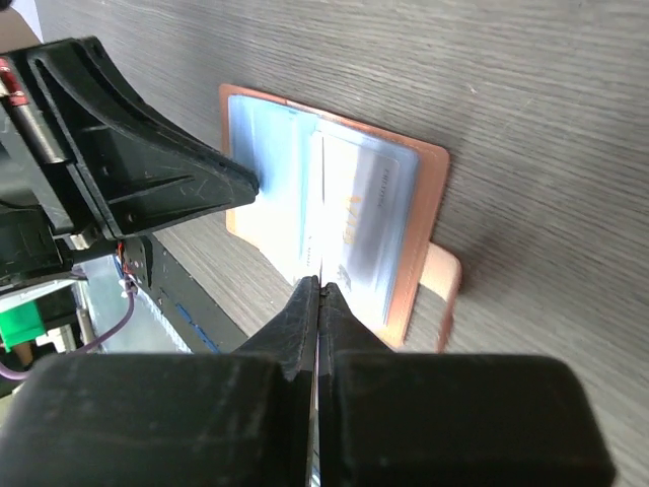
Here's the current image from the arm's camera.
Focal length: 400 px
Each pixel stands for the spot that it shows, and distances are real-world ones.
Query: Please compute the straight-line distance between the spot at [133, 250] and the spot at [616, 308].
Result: ~0.481 meters
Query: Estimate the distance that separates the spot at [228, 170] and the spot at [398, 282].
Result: ~0.117 meters
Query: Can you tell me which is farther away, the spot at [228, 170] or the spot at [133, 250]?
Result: the spot at [133, 250]
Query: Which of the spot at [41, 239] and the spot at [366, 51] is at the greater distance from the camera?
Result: the spot at [41, 239]
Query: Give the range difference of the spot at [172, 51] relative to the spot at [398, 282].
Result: ~0.104 meters
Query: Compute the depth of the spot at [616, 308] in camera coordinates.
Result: ~0.130 meters
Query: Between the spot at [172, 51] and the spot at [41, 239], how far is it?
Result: ~0.276 meters
